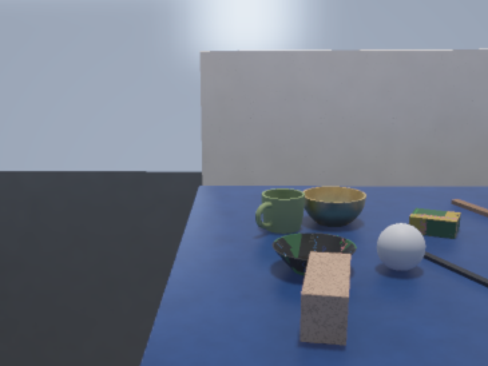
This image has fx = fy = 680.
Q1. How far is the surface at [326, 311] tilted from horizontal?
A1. roughly 90 deg

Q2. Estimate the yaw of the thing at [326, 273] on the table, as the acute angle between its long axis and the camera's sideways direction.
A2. roughly 81 deg

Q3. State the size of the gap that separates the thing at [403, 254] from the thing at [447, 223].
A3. roughly 0.134 metres

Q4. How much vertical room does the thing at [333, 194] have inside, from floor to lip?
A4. roughly 0.047 metres

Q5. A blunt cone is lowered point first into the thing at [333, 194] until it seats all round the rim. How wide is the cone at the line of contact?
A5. roughly 0.103 metres

